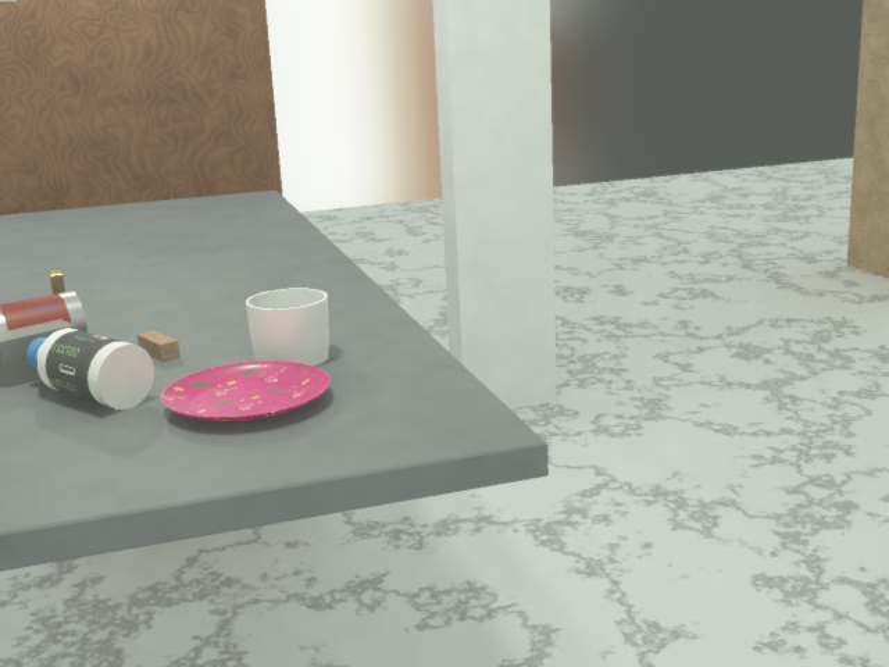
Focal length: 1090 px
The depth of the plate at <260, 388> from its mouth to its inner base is 1.2cm.
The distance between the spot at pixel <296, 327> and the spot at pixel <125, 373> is 16.7cm.
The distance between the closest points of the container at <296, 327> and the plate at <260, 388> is 1.4cm.
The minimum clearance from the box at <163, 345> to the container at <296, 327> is 8.1cm.
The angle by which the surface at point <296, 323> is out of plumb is 2°.
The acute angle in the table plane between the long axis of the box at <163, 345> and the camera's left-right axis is 50°.
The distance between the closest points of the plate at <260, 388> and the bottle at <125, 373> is 1.7cm.
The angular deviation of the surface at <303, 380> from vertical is 69°.
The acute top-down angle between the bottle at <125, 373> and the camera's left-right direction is 39°.
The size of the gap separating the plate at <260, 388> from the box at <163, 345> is 9.7cm.
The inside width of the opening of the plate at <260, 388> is 14.6cm.
